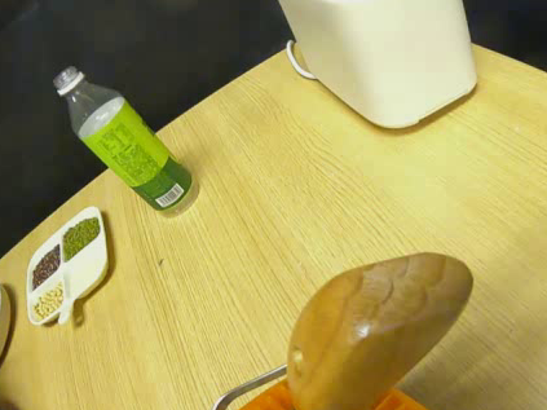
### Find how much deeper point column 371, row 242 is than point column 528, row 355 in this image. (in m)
0.112 m

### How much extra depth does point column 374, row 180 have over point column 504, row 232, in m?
0.092 m

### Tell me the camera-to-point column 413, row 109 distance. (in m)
0.342 m

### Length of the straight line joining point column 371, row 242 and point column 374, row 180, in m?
0.072 m

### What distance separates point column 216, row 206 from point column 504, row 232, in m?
0.281 m

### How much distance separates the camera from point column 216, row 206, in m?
0.430 m

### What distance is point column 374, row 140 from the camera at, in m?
0.387 m

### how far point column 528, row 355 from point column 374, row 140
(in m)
0.262 m

